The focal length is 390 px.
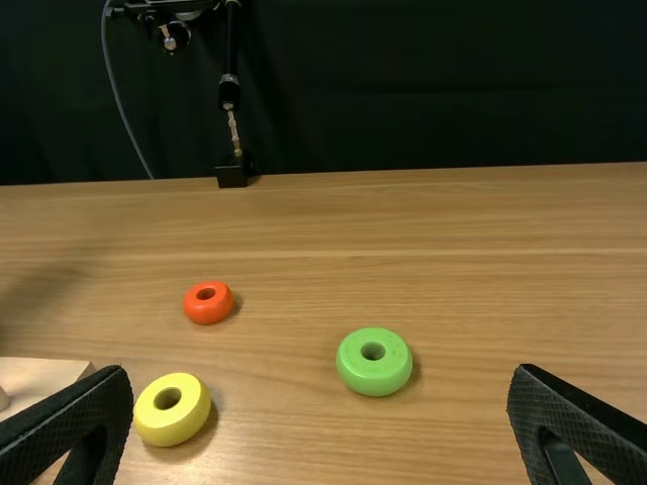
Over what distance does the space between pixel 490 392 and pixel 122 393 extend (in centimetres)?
24.2

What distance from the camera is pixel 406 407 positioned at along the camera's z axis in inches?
10.09

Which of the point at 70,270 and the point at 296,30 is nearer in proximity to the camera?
the point at 70,270

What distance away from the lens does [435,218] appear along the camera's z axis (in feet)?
1.526

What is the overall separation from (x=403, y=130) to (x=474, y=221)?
0.295m

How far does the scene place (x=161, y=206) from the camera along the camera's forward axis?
56.8cm

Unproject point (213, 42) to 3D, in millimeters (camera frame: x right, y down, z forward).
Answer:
(-168, -328, 634)

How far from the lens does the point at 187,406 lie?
24.8 centimetres

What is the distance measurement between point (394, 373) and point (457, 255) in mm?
183

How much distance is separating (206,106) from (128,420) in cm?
67.9

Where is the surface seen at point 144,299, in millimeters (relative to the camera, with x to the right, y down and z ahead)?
(-170, 55, 384)

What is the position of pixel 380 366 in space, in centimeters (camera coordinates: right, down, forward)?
(4.3, 8.2, 26.2)

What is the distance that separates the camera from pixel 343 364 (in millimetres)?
268

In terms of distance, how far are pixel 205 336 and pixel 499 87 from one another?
1.930 feet

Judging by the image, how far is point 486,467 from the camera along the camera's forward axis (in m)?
0.220

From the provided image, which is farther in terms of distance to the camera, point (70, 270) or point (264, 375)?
point (70, 270)

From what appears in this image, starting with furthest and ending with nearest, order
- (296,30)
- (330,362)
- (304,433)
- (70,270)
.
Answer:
(296,30) > (70,270) > (330,362) > (304,433)

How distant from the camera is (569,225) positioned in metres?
0.425

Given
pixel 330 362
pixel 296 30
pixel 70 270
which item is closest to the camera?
pixel 330 362

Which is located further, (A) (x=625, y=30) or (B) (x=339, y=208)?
(A) (x=625, y=30)

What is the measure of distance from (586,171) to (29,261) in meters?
0.737

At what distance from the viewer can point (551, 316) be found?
31.3cm

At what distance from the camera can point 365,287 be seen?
36.7cm
